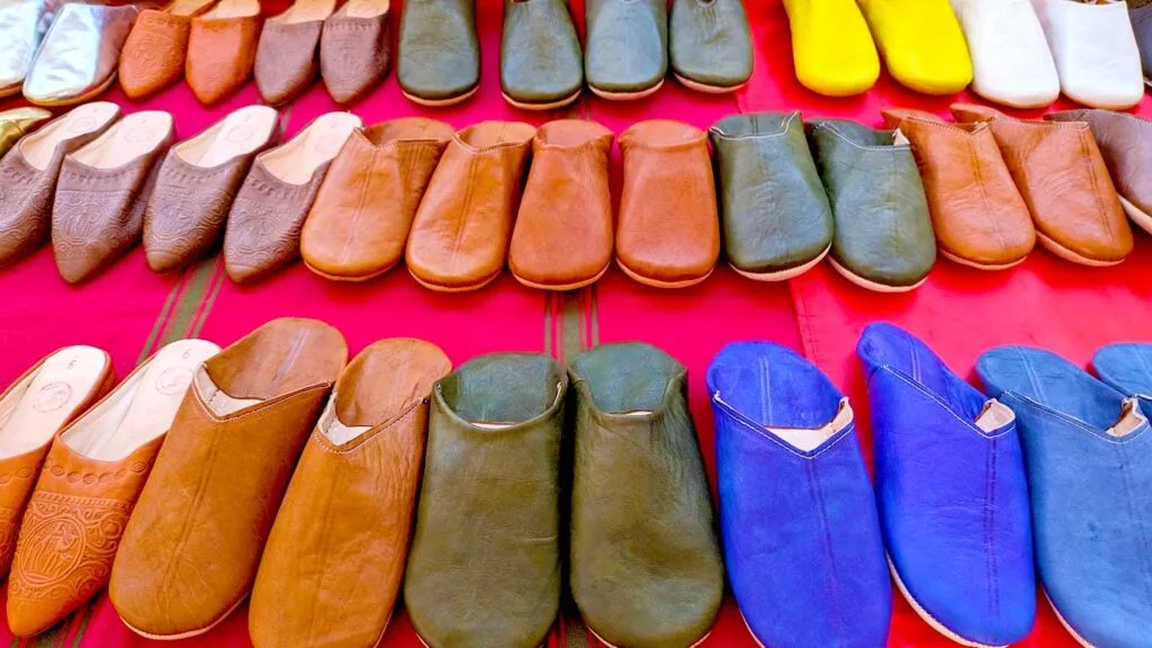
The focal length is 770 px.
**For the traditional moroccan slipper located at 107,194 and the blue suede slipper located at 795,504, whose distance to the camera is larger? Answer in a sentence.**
Given the traditional moroccan slipper located at 107,194 and the blue suede slipper located at 795,504, the farther one from the lens is the traditional moroccan slipper.

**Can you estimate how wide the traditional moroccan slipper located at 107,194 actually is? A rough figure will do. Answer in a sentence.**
The breadth of the traditional moroccan slipper located at 107,194 is about 8 cm.

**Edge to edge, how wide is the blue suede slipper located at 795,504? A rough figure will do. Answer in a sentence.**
For the blue suede slipper located at 795,504, the width is 10 cm.

